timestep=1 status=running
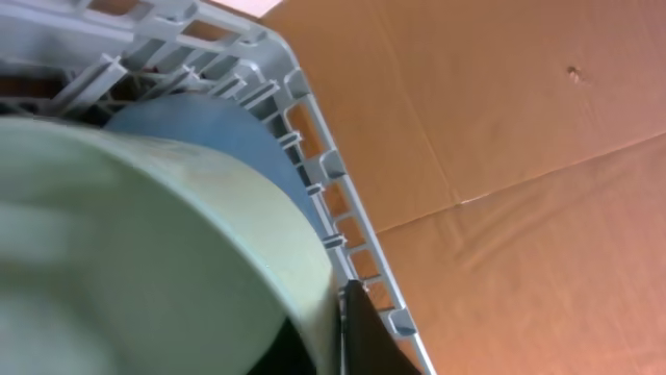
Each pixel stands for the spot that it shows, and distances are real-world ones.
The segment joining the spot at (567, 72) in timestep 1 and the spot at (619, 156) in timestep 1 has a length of 126 millimeters.
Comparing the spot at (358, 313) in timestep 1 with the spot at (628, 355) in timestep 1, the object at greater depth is the spot at (628, 355) in timestep 1.
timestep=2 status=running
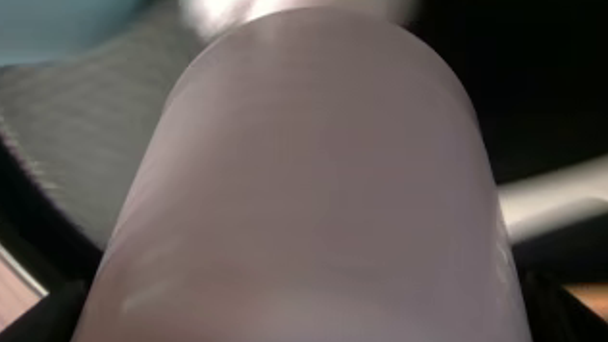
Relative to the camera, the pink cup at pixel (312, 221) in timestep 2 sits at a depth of 77 millimeters.
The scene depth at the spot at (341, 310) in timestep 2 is 69 millimeters.
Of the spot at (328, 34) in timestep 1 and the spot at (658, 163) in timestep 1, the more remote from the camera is the spot at (328, 34) in timestep 1.
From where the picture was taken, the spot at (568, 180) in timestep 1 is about 452 millimeters away.
